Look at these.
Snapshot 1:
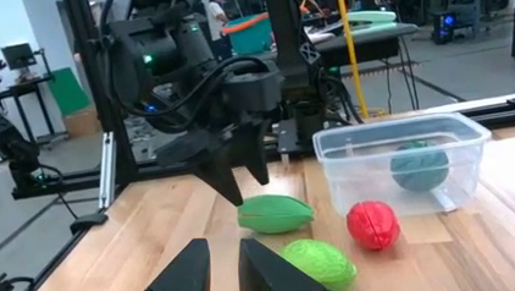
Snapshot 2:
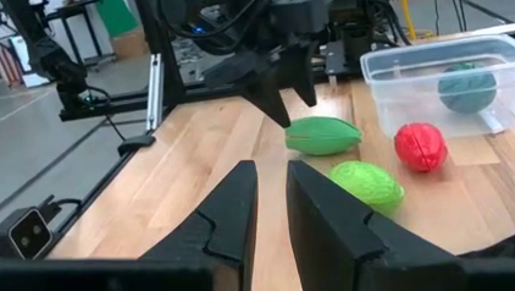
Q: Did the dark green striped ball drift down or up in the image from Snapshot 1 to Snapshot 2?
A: Up
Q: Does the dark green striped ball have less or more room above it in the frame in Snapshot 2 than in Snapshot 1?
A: Less
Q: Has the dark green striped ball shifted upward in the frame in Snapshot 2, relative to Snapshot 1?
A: Yes
